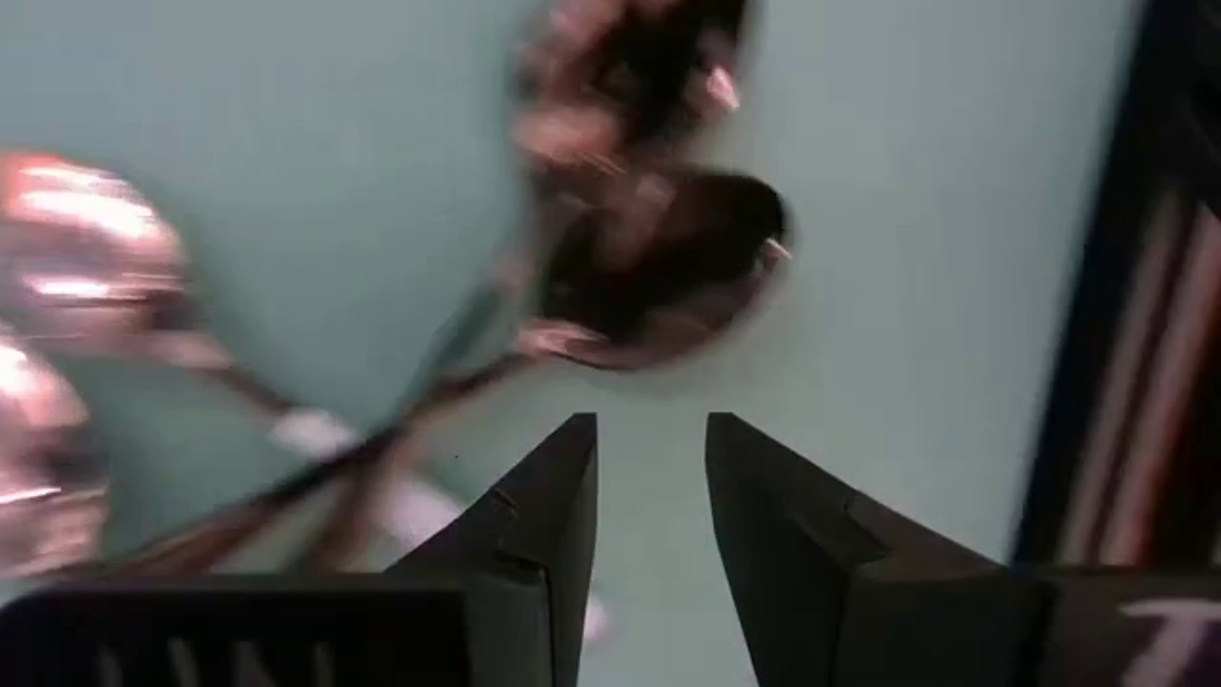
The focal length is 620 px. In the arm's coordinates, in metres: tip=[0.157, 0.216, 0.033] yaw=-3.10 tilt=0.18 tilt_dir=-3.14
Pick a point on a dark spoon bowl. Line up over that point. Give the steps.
Dark spoon bowl: at (657, 268)
Spot straight below the gripper: (613, 345)
Offset right in the picture ≈ 0.011 m
Offset up in the picture ≈ 0.019 m
Picture right, in the arm's axes = (cos(yaw), sin(yaw)) = (cos(-3.10), sin(-3.10)) = (-0.999, -0.042)
Picture up, in the arm's axes = (-sin(yaw), cos(yaw)) = (0.042, -0.999)
Move = offset right × picture right + offset up × picture up = 0.011 × (-0.999, -0.042) + 0.019 × (0.042, -0.999) = (-0.010, -0.019) m
Goal = tip + move = (0.157, 0.216) + (-0.010, -0.019) = (0.147, 0.197) m
Length of the move = √((-0.010)² + (-0.019)²) = 0.021 m
Lined up to begin with (within 0.02 m)? 0.021 ≥ 0.02, so no
